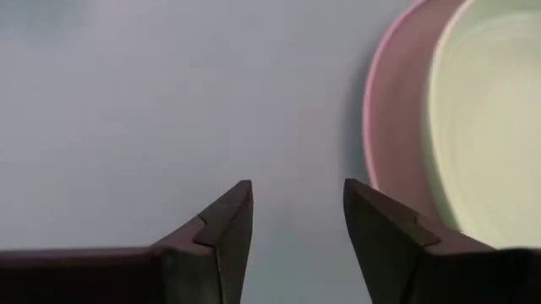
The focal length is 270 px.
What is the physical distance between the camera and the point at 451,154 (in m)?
0.166

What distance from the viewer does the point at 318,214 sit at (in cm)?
15.0

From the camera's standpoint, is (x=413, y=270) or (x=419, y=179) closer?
(x=413, y=270)

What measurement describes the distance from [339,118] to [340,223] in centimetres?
6.2

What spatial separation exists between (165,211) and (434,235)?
11.8 cm

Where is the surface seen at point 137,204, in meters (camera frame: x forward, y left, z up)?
(0.137, 0.067, -0.026)

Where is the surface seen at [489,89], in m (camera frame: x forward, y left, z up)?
(0.184, -0.147, 0.043)

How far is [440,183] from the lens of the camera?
124 millimetres

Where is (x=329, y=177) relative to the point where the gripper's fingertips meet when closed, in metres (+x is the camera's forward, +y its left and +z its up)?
(0.047, -0.022, 0.005)

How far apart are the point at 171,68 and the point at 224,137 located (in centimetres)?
5.1

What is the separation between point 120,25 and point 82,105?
0.053 m

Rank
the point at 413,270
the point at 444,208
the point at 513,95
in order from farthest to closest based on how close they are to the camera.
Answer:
the point at 513,95
the point at 444,208
the point at 413,270

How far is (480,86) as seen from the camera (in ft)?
0.603

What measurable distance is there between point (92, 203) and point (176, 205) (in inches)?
1.57

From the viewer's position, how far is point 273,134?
0.158 metres

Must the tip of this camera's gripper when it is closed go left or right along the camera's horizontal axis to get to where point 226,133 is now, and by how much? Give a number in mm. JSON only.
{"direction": "left", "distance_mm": 35}

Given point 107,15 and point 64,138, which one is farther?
point 107,15

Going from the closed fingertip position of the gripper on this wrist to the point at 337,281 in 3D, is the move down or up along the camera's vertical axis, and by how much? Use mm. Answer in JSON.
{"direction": "down", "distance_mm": 48}

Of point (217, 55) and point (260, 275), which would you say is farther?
point (217, 55)

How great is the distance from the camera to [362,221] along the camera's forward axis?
0.088 metres

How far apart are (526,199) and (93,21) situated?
0.916ft

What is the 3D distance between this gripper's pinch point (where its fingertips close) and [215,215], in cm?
4.2

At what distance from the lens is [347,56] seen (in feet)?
0.591

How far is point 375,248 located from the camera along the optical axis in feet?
0.261

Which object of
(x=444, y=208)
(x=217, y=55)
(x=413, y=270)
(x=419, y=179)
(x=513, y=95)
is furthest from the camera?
(x=513, y=95)

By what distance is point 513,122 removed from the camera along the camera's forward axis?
18.0cm

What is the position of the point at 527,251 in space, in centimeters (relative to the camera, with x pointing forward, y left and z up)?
(3.8, -3.6, -1.4)
